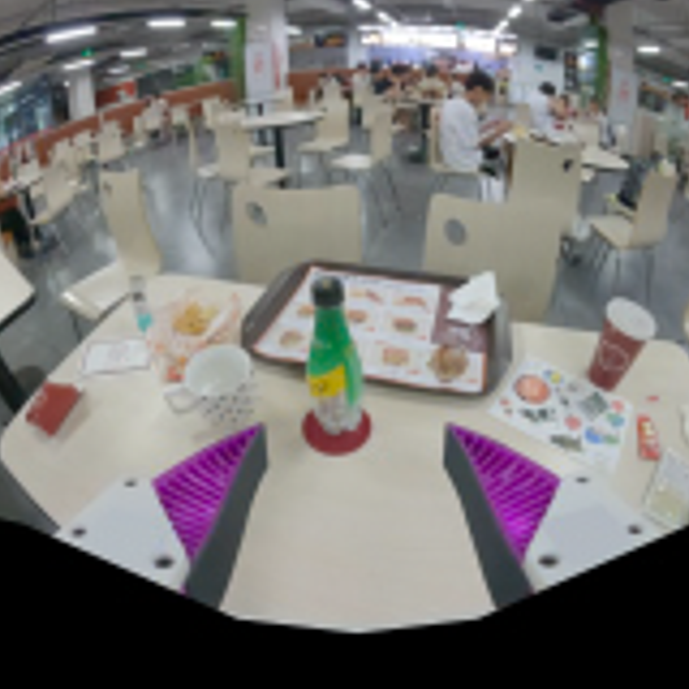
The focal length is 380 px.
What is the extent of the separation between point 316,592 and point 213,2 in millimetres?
7761

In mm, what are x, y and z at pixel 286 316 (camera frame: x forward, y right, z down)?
(661, -103, -48)

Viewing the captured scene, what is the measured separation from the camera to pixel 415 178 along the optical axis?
3.51 m

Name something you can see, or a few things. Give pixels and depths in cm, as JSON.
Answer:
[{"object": "brown cup", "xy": [622, 342], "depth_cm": 42.4}, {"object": "cream table", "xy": [342, 536], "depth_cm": 37.4}, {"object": "green bottle", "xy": [329, 363], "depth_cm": 37.7}]

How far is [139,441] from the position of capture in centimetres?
46.3

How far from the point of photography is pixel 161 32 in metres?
4.72

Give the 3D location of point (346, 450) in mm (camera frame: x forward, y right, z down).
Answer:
(460, 2, 133)

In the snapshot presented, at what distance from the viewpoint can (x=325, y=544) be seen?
1.206ft

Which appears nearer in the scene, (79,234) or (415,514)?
(415,514)

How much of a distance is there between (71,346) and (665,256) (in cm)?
446.1

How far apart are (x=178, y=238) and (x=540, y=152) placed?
2510 mm

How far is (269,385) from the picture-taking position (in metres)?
0.55

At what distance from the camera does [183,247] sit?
2505 mm

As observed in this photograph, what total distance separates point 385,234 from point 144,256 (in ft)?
5.56

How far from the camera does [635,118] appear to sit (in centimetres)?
390.0

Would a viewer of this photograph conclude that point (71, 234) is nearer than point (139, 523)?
No

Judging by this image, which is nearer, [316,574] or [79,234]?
[316,574]

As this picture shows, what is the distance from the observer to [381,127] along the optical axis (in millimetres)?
2272
